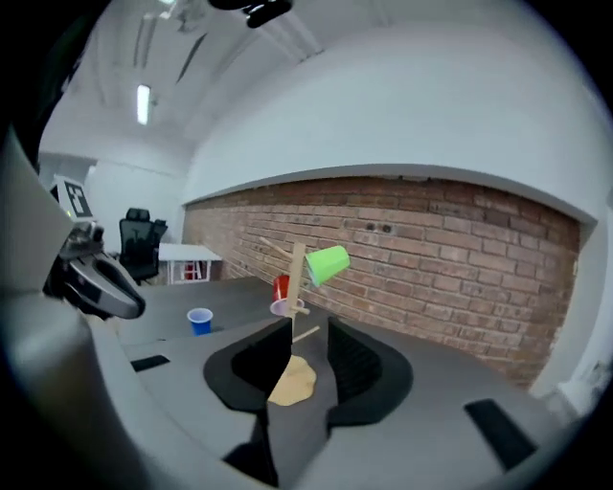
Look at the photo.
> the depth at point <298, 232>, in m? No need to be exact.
Roughly 0.86 m from the viewpoint.
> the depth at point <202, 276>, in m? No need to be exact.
Roughly 1.35 m from the viewpoint.
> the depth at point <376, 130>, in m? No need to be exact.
Roughly 0.48 m from the viewpoint.
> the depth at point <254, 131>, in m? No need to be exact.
Roughly 1.04 m from the viewpoint.
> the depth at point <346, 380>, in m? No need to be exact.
Roughly 0.07 m from the viewpoint.
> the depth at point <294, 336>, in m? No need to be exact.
Roughly 0.47 m from the viewpoint.
